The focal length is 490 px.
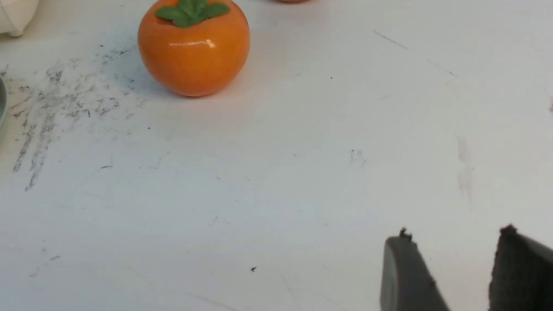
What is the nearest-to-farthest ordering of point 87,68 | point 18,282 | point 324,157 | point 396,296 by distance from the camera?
point 396,296, point 18,282, point 324,157, point 87,68

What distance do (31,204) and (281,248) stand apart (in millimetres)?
158

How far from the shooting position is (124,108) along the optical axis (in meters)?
0.369

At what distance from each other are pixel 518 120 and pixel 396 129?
0.084 meters

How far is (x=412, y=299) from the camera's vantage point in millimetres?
87

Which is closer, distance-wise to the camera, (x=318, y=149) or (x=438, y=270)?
(x=438, y=270)

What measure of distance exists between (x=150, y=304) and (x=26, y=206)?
0.366ft

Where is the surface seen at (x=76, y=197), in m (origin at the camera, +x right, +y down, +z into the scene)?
(-0.124, 0.026, 0.303)

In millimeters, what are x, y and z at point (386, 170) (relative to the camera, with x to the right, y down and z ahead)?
(70, 10, 314)

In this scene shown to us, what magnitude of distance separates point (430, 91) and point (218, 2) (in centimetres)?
17.2

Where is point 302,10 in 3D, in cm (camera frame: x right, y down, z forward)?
(2.5, -14.2, 47.9)

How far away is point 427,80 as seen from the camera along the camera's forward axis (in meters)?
0.385

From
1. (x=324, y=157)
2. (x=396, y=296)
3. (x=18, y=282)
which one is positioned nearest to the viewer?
(x=396, y=296)

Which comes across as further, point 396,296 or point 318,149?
point 318,149

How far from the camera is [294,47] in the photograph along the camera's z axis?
0.427 meters

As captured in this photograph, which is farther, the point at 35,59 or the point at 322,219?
the point at 35,59

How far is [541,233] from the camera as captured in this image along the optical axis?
0.905 ft

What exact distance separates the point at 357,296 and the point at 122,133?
20.0 cm

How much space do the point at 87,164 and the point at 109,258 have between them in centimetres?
8.3

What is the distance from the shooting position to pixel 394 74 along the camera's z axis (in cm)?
39.3

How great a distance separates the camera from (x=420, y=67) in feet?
1.308

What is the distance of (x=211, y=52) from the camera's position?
1.116 ft

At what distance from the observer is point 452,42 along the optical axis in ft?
1.393
